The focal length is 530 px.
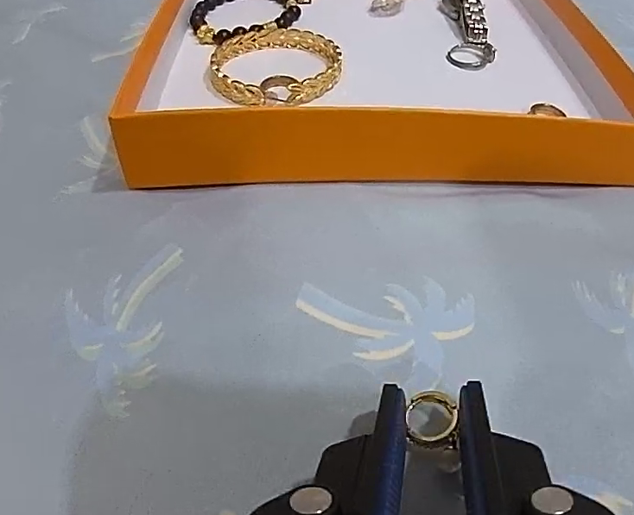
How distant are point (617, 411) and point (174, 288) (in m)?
0.135

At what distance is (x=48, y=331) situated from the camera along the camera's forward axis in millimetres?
145

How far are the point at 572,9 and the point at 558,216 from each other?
0.140 metres

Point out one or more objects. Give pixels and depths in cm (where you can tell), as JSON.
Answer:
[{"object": "orange tray", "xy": [395, 150], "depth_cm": 17.3}, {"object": "silver watch band", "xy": [470, 19]}, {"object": "gold hoop earring", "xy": [430, 418]}, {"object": "gold bracelet", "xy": [275, 72]}]

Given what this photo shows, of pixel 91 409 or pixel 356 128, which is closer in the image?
pixel 91 409

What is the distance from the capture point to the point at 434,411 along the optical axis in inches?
5.06

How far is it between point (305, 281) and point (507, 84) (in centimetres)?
15.0

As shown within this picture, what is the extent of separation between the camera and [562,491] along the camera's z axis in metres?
0.072

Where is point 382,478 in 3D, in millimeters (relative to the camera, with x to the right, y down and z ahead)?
(10, 38, 85)

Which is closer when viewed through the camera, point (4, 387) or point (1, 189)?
point (4, 387)

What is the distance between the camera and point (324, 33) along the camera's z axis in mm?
256

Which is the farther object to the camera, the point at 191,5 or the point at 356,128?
the point at 191,5

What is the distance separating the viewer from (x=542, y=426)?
0.128 meters

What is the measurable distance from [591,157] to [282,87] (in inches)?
5.07

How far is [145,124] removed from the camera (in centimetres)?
15.9

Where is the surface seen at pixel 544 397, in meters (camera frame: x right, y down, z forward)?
(0.062, 0.039, 0.134)

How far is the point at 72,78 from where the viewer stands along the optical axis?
8.97 inches

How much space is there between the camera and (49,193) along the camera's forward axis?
181 mm
